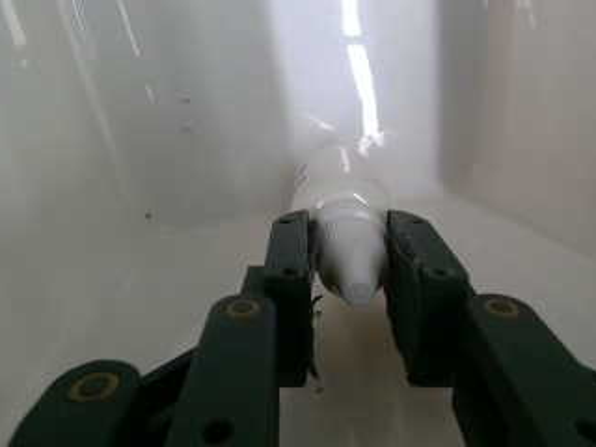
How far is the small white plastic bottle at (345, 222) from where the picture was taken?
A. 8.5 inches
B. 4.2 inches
B

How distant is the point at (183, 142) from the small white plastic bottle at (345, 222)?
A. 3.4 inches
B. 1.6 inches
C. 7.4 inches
A

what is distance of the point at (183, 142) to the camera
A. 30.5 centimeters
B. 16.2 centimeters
B

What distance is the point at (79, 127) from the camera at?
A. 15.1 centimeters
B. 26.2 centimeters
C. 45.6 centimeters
A

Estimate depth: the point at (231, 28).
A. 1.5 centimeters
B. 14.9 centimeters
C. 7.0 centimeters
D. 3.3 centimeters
B

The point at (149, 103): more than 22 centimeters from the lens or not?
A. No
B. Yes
A

